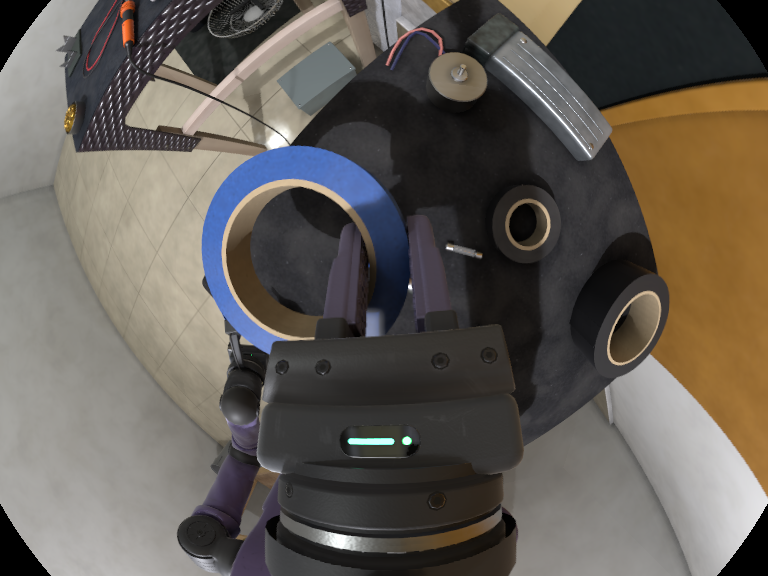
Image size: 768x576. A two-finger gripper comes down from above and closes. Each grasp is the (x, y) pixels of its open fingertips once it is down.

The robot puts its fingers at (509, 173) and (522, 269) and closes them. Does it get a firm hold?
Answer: Yes

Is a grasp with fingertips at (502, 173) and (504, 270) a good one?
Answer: Yes

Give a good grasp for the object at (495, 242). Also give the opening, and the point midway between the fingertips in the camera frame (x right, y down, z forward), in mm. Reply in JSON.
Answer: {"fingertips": [[506, 269], [532, 174]], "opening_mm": 84, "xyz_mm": [113, -54, 194]}

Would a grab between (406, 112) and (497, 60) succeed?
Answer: Yes

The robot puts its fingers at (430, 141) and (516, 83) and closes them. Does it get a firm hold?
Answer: No

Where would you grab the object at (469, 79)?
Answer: [[415, 67], [493, 102]]

